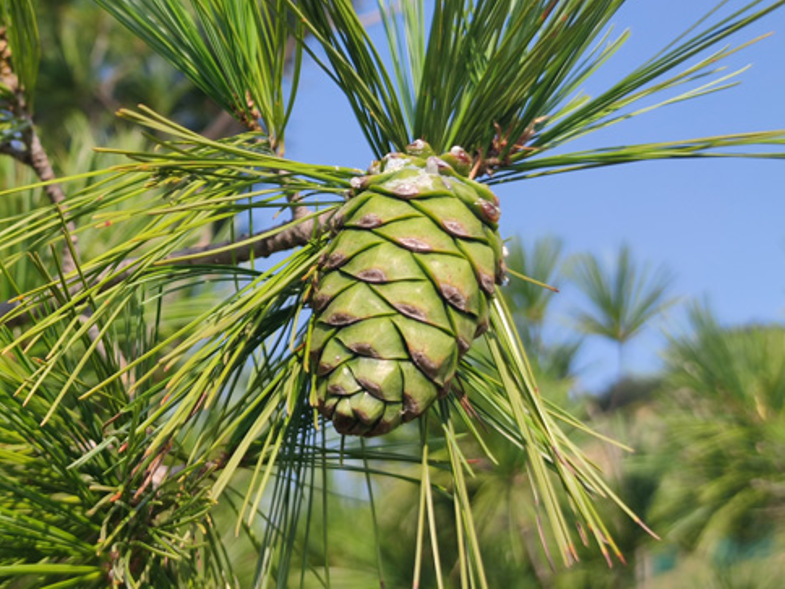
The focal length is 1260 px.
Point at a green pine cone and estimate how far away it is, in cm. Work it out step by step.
Position in the image: (403, 291)
Opposite edges: (354, 434), (454, 148)
Size in pixels = √((454 - 354)² + (434 - 148)²) = 303 px
Physical size ≈ 10.9 cm
Depth = focal length · physical size / size in pixels = 1260 · 10.9 / 303 = 45.3 cm
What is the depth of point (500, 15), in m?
0.50
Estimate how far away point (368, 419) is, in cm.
44.3
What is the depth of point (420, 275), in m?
0.45
